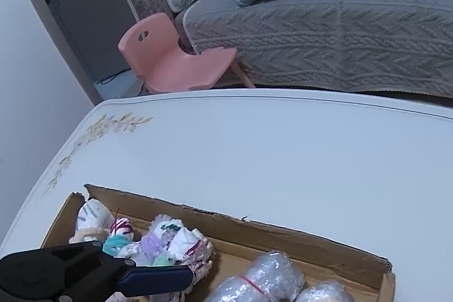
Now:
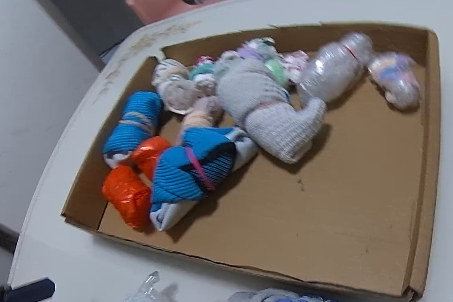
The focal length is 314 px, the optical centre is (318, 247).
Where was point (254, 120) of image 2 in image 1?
out of view
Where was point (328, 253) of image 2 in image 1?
out of view
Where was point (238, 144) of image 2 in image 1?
out of view
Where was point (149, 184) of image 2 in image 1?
out of view
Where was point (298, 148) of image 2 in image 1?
out of view
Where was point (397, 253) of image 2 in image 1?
out of view
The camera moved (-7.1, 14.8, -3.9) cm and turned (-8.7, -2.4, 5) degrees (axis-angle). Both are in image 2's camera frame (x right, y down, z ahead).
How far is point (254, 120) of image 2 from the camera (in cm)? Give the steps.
Same point in image 1: out of view, so can't triangulate
Depth ≈ 19.4 cm
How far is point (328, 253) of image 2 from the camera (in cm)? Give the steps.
Same point in image 1: out of view, so can't triangulate
Depth ≈ 19.1 cm
